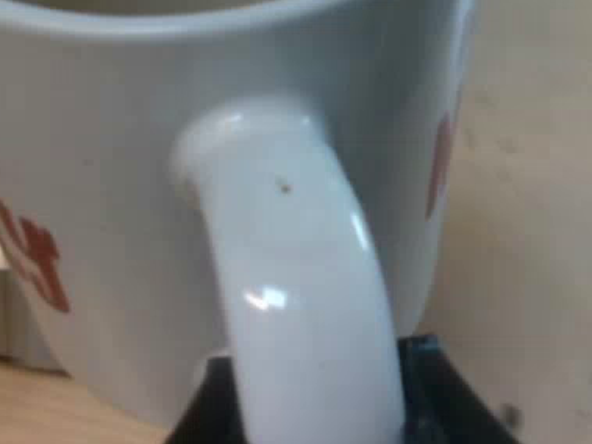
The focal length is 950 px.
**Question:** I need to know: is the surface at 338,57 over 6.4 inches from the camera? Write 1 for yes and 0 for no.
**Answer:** 0

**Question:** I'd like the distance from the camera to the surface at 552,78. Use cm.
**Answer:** ~38.7 centimeters

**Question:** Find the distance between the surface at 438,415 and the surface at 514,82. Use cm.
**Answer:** ~31.6 centimeters

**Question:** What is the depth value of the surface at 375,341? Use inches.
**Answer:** ~3.5 inches

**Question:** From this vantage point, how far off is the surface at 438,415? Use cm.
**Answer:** ~8.8 centimeters

